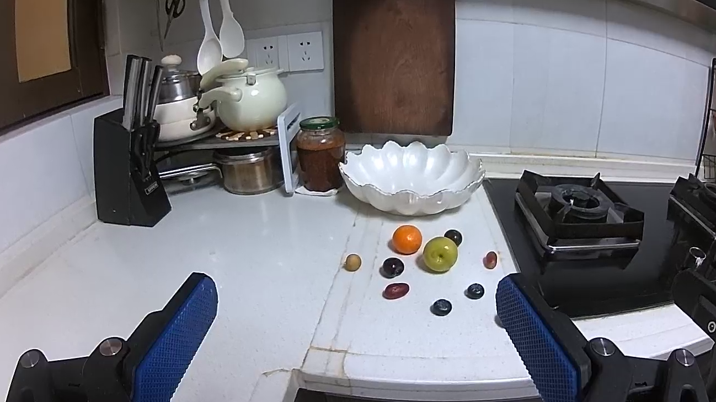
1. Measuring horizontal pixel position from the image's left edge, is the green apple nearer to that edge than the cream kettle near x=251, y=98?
No
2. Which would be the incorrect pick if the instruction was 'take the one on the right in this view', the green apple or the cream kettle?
The cream kettle
